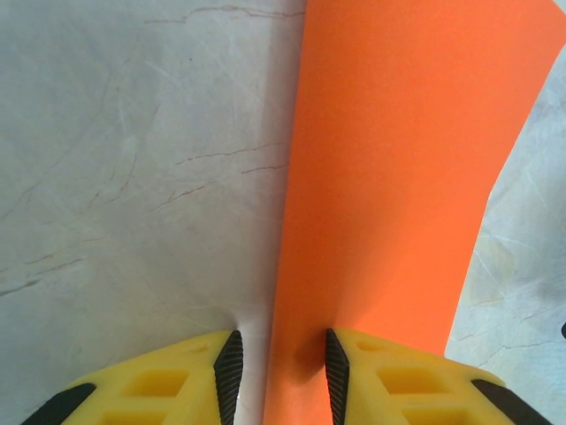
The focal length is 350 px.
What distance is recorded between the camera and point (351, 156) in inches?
3.41

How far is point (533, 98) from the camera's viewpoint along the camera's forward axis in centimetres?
12.1

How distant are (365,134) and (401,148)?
0.55 inches

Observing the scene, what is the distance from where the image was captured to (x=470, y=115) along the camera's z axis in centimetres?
10.6

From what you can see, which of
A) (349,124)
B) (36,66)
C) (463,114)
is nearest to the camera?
(36,66)

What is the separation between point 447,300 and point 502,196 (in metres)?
0.046

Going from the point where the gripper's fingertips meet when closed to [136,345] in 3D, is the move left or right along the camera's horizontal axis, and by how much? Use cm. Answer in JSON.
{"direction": "left", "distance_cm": 3.3}

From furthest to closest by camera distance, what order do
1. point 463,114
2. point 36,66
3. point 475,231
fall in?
point 475,231, point 463,114, point 36,66

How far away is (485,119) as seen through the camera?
0.365 ft

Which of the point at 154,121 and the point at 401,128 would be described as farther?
the point at 401,128

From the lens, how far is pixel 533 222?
15.1cm

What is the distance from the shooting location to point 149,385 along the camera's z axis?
2.73 inches

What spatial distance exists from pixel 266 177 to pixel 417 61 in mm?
50

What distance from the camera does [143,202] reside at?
0.069m

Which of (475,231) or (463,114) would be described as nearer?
(463,114)

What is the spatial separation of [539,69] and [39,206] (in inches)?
5.92

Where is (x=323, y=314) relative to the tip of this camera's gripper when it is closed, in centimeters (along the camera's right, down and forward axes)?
(1.2, -0.7, 0.6)

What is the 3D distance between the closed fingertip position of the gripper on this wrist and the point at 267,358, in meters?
0.011

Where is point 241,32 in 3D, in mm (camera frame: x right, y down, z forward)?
(-7, -36, 68)

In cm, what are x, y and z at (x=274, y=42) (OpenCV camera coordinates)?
(-0.1, -3.6, 7.2)

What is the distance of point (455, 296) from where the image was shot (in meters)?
0.138

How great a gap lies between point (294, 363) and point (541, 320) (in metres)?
0.173

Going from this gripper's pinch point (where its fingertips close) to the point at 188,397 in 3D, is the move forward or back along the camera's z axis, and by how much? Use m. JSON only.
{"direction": "back", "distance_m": 0.035}

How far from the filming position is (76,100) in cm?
5.9

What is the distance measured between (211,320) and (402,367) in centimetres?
4.5

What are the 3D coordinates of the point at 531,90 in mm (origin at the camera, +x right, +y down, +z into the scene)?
(88, -43, 119)

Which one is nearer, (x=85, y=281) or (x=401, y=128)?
(x=85, y=281)
